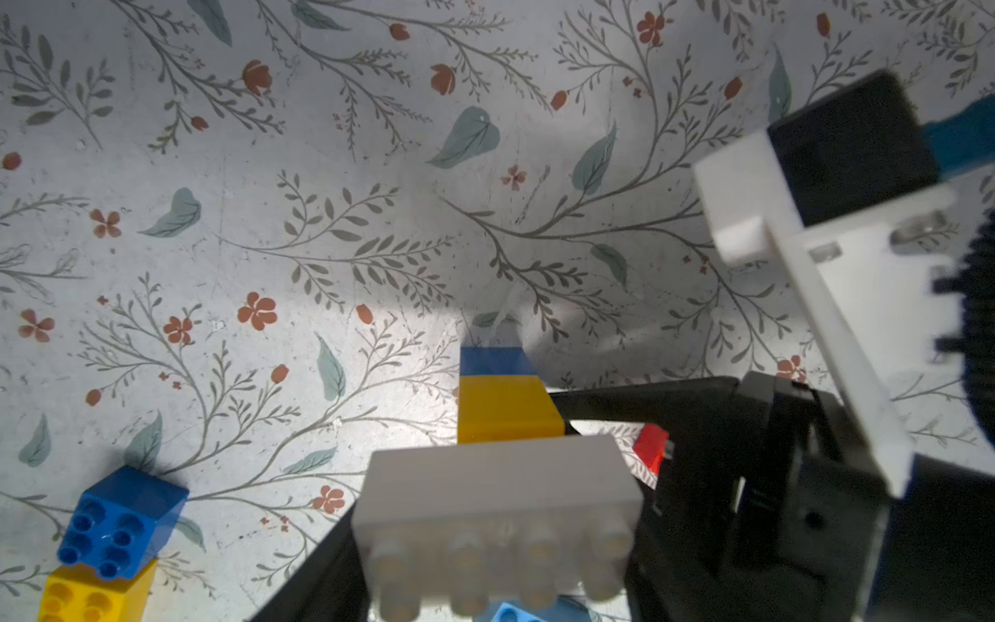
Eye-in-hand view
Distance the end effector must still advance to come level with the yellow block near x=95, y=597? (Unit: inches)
1
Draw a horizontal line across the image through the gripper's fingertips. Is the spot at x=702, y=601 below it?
yes
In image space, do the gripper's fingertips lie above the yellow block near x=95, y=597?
yes
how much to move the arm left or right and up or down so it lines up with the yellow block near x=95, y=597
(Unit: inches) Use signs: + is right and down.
(-7, 4)
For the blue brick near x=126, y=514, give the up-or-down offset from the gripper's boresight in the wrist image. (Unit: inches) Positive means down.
2
